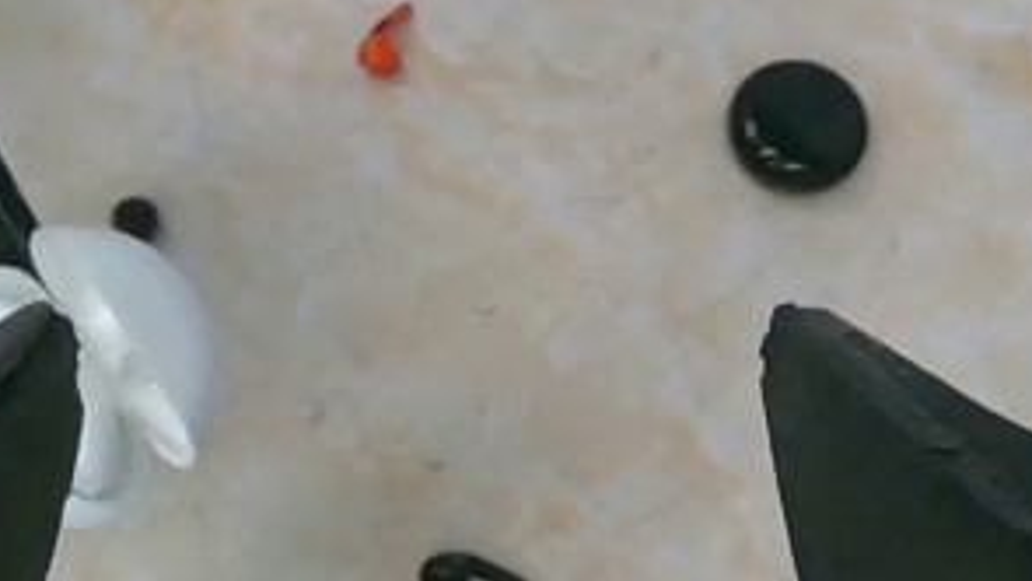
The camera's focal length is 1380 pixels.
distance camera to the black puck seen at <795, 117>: 47 cm.
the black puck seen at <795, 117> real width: 5 cm.
